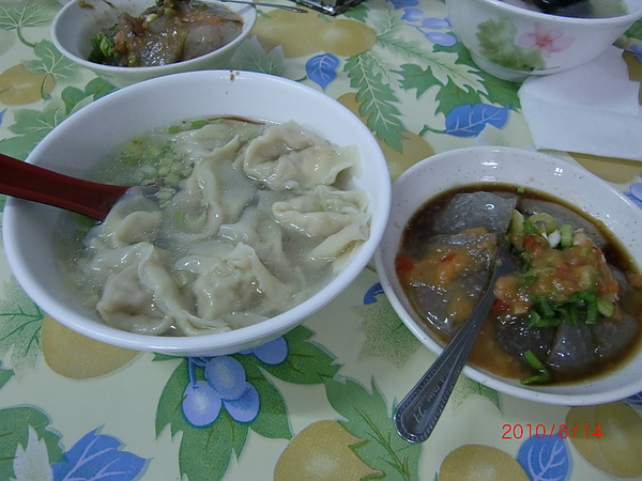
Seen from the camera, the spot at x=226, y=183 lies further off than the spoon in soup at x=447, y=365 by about 3 inches.
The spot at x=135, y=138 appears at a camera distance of 14 inches.
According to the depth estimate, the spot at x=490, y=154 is 16 inches from the camera.
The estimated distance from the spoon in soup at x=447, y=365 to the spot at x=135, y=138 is 9 inches.
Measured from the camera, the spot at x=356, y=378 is 12 inches away.
